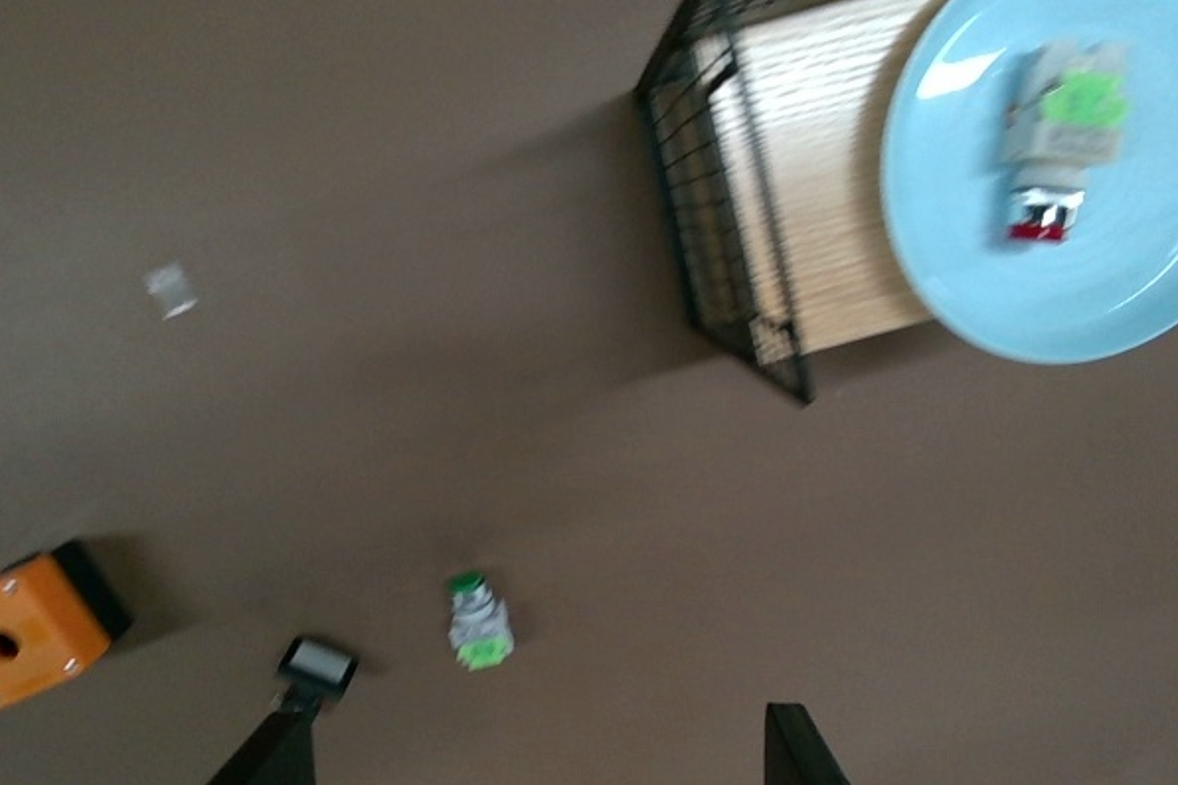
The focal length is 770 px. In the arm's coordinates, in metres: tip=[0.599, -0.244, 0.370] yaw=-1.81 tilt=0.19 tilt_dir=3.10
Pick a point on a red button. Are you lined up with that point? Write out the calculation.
Red button: at (1058, 125)
Where the gripper would land: (556, 378)
Offset right in the picture: about 0.234 m
Offset up in the picture: about 0.142 m
Picture right, in the arm's axes = (cos(yaw), sin(yaw)) = (cos(-1.81), sin(-1.81)) = (-0.237, -0.972)
Picture up, in the arm's axes = (-sin(yaw), cos(yaw)) = (0.972, -0.237)
Move = offset right * picture right + offset up * picture up = 0.234 * (-0.237, -0.972) + 0.142 * (0.972, -0.237) = (0.083, -0.261) m
Goal = tip + move = (0.599, -0.244) + (0.083, -0.261) = (0.682, -0.505) m
Distance to move = sqrt(0.083^2 + (-0.261)^2) = 0.274 m
Lined up (within 0.02 m)? 0.274 >= 0.02, so no
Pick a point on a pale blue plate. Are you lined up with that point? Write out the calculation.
Pale blue plate: at (963, 248)
Where the gripper would land: (556, 378)
Offset right in the picture: about 0.199 m
Offset up in the picture: about 0.089 m
Picture right, in the arm's axes = (cos(yaw), sin(yaw)) = (cos(-1.81), sin(-1.81)) = (-0.237, -0.972)
Picture up, in the arm's axes = (-sin(yaw), cos(yaw)) = (0.972, -0.237)
Move = offset right * picture right + offset up * picture up = 0.199 * (-0.237, -0.972) + 0.089 * (0.972, -0.237) = (0.039, -0.215) m
Goal = tip + move = (0.599, -0.244) + (0.039, -0.215) = (0.638, -0.459) m
Distance to move = sqrt(0.039^2 + (-0.215)^2) = 0.219 m
Lined up (within 0.02 m)? 0.219 >= 0.02, so no
